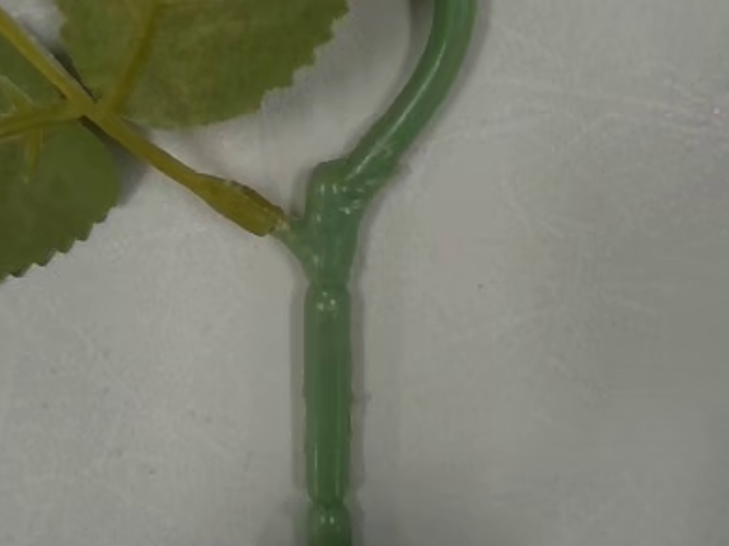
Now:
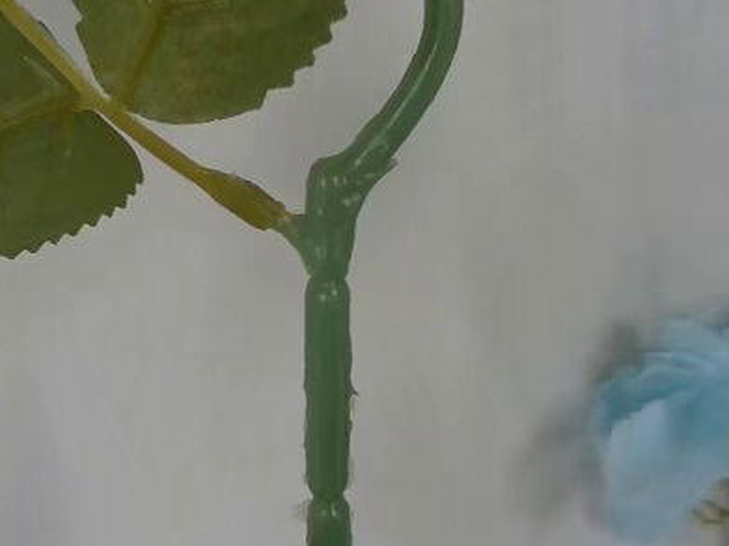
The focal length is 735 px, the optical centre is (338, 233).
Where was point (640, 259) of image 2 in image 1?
out of view
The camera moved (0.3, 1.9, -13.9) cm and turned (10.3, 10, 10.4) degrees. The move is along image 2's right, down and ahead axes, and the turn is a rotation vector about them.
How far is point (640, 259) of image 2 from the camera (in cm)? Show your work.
In image 1: out of view, so can't triangulate
Estimated depth ≈ 24.6 cm
